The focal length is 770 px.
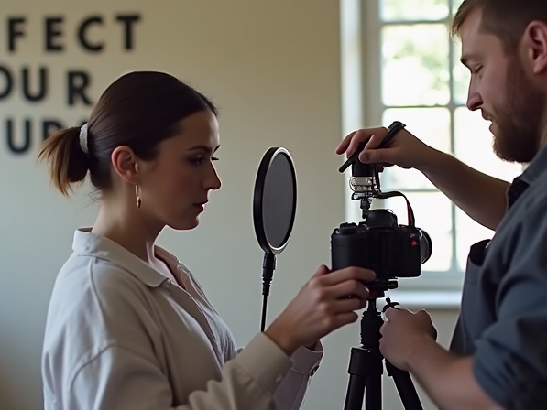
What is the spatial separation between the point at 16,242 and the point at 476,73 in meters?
2.25

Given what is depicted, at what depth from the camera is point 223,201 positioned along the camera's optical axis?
2749 millimetres

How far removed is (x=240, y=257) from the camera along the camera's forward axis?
2.75 meters

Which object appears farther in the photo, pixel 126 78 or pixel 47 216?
pixel 47 216

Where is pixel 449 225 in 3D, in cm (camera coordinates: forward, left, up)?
(293, -67, -8)

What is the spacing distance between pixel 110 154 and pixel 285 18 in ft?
5.24

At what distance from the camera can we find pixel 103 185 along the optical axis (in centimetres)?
127

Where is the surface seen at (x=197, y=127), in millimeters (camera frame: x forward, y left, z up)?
(1237, 121, 124)

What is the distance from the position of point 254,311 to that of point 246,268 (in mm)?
155

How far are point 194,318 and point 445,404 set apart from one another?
1.57 feet

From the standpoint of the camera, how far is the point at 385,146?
1.35 meters

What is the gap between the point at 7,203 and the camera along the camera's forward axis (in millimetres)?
2897

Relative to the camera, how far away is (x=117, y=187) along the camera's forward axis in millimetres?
1246

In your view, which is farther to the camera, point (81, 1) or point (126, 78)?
point (81, 1)

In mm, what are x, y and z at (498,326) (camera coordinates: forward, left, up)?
(816, -239, -129)

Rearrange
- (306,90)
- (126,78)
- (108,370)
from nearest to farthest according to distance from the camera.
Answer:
(108,370) < (126,78) < (306,90)

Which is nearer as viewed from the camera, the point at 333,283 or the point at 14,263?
the point at 333,283

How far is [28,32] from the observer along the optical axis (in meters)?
2.84

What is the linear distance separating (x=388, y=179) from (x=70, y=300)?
2036 millimetres

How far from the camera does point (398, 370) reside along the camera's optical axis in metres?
1.25

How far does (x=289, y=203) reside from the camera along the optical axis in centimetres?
135

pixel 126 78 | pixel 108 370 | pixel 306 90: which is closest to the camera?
pixel 108 370

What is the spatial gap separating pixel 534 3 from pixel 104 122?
667 mm
